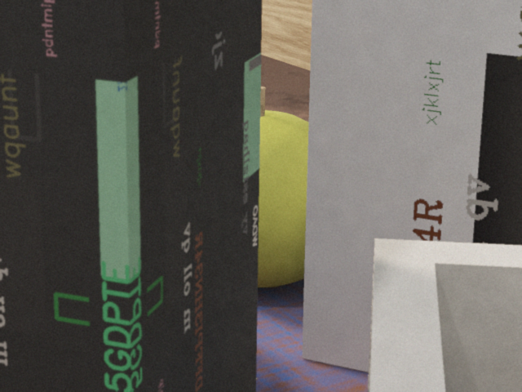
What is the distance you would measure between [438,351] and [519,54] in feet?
0.425

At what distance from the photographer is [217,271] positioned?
0.286 m

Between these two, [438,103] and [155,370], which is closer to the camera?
[155,370]

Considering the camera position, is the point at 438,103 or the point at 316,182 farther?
the point at 316,182

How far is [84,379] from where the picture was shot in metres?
0.251

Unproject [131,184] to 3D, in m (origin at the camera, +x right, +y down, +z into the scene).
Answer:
(-0.024, -0.002, 0.236)

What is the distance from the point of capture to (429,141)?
0.370 meters

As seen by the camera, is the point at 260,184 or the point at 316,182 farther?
the point at 260,184

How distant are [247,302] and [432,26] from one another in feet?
0.335

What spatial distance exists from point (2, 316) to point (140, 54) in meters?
0.061

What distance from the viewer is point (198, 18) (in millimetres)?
257

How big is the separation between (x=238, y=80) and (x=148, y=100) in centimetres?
4.9

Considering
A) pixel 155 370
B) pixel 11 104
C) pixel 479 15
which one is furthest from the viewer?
pixel 479 15

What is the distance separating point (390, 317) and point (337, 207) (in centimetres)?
12.8

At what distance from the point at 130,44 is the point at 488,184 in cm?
16.5

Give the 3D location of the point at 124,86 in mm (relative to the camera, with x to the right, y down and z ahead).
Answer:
(-24, -19, 228)

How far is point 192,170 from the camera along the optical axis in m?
0.264

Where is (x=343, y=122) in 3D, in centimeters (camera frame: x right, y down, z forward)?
(2.4, -2.2, 37.9)

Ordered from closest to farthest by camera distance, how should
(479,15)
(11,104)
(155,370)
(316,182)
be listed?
(11,104) < (155,370) < (479,15) < (316,182)

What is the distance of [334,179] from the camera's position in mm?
386

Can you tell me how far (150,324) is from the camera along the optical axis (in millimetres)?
253

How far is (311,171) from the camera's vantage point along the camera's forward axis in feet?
1.273

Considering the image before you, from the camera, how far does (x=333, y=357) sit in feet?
1.326
